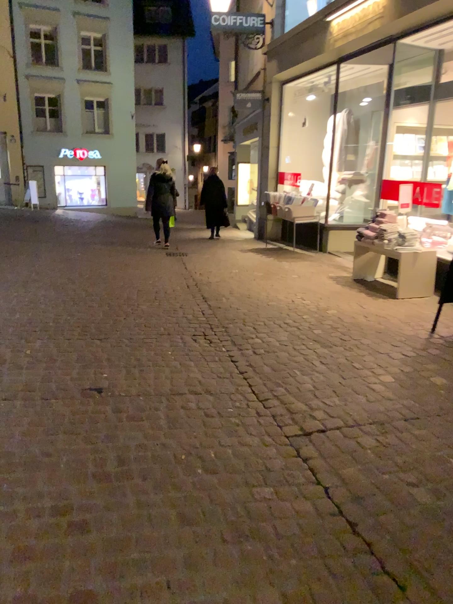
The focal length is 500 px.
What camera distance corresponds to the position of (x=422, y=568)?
5.71 ft

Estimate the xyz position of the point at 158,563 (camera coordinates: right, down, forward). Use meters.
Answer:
(-0.23, 0.91, 1.70)

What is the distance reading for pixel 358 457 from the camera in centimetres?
240

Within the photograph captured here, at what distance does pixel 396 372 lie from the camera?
11.0ft

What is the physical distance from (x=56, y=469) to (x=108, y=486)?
269mm

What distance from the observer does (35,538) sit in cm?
176

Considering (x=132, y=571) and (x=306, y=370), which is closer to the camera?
(x=132, y=571)

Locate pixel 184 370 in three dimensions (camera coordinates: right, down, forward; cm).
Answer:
(-28, 51, 339)

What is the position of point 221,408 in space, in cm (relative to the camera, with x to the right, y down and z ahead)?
(-2, 65, 287)

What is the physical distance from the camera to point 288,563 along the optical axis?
5.69 feet

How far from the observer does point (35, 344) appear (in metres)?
3.63

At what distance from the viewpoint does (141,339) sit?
393 centimetres

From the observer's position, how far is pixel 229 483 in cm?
217

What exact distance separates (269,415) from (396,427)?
684 mm

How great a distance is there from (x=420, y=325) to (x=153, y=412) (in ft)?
8.55

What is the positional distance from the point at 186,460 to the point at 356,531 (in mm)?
806

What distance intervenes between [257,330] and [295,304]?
2.72 ft

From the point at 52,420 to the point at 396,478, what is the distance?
1718 mm

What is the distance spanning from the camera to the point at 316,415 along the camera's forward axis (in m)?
2.81
